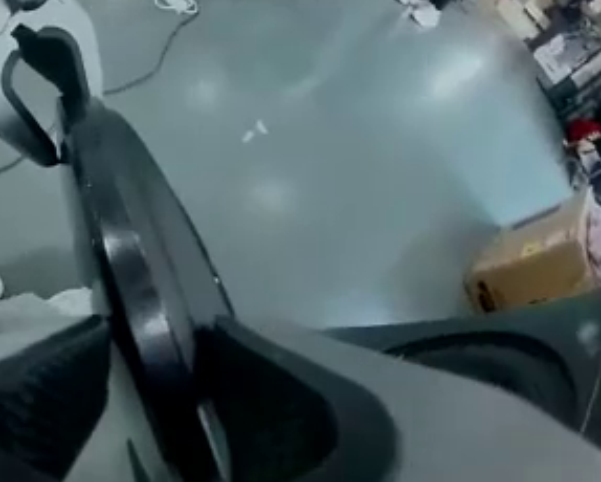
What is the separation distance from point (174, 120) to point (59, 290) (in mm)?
596

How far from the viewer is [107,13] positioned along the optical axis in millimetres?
810

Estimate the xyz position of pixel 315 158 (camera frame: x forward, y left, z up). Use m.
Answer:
(1.119, -0.059, 0.280)

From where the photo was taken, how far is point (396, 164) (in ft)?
4.451

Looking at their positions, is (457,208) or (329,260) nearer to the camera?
(329,260)

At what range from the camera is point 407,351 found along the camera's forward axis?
2.059ft

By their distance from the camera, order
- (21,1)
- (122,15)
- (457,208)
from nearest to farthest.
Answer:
(21,1) < (122,15) < (457,208)

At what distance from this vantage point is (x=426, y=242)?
1323mm

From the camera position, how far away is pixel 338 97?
50.67 inches

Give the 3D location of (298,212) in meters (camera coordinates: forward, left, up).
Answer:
(1.024, 0.005, 0.086)

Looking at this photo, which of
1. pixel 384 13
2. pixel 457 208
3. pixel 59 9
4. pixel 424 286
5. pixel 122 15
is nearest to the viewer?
pixel 59 9

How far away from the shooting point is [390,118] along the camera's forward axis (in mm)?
1439

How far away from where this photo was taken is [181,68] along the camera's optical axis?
920 mm

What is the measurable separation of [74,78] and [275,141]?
91.2cm

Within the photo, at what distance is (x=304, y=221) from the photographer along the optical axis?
1.028 meters

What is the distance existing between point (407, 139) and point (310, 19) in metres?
0.726

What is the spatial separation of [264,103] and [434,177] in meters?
0.850

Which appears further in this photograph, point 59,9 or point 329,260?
point 329,260

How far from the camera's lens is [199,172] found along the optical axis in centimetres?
87.1

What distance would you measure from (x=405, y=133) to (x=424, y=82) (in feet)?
1.726

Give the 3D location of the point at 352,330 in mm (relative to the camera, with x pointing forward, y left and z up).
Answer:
(826, -131, -213)

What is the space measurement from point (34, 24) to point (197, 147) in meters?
0.798
